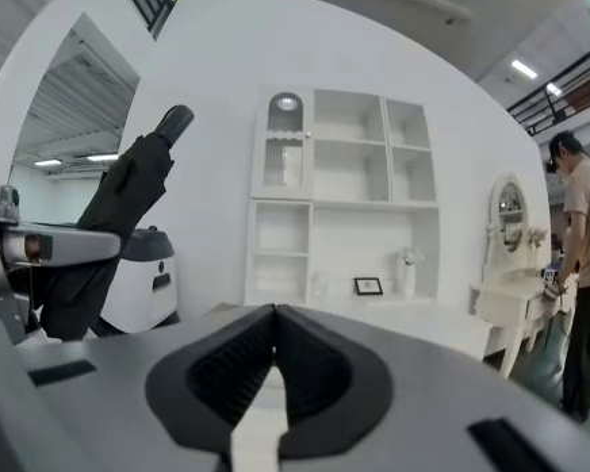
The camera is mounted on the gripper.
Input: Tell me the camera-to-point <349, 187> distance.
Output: 119.1 cm
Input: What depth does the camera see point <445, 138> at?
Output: 123.6 cm
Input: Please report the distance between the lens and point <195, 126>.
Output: 114.6 cm
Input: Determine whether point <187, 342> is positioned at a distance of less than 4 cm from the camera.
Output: No
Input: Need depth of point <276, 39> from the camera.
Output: 117.7 cm
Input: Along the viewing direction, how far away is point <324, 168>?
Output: 118.3 cm
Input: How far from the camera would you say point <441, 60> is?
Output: 127.1 cm
